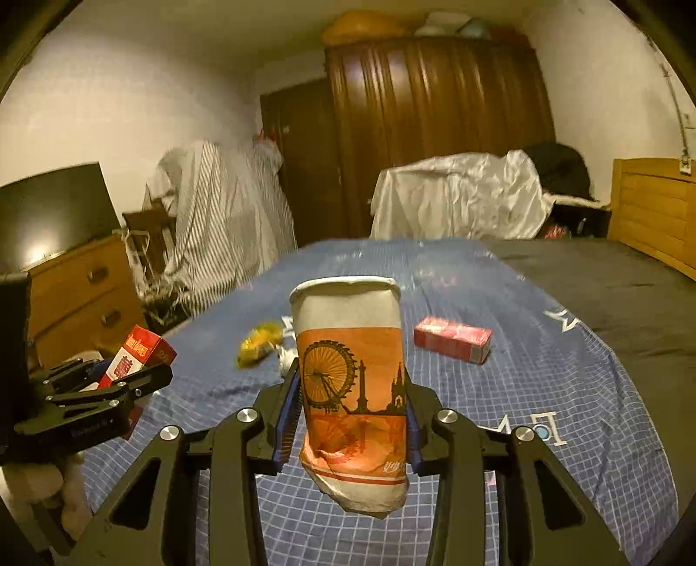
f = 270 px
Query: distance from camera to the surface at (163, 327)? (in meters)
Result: 1.027 m
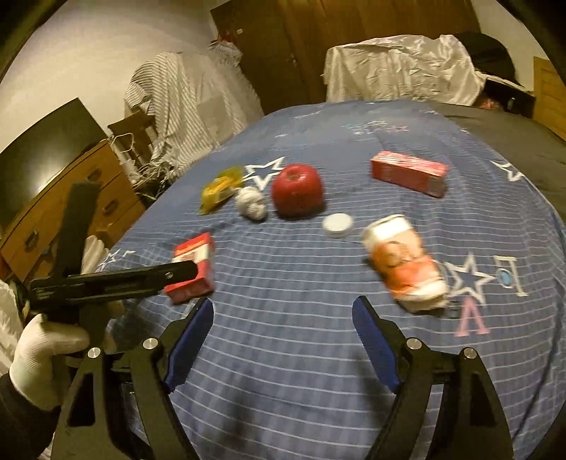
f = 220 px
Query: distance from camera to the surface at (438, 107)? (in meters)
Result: 0.689 m
